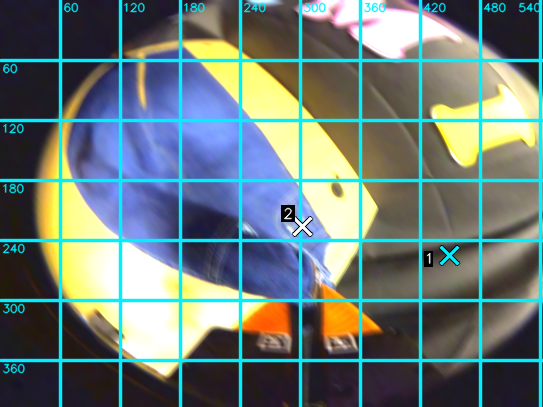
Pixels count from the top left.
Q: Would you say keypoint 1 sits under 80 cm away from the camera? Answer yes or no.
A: yes
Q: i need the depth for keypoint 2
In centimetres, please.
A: 33.0
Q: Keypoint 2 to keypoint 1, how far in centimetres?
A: 54.5
